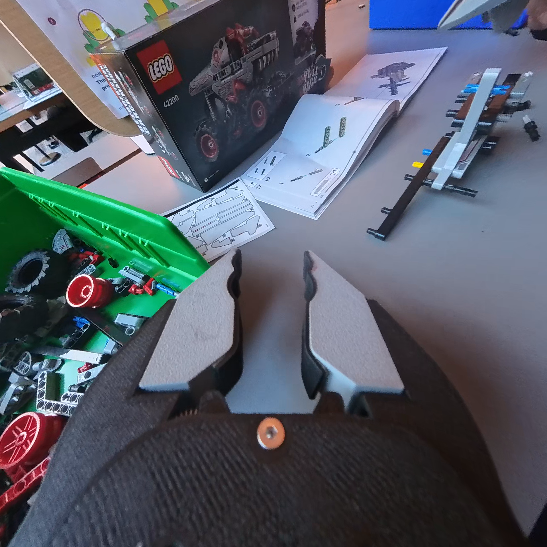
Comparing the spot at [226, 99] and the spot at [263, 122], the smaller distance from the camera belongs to the spot at [226, 99].
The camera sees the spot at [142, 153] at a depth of 40.9 cm.
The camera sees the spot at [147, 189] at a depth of 33.9 cm.
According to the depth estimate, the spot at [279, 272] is 20.7 cm from the camera.
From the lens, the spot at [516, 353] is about 13.7 cm away.
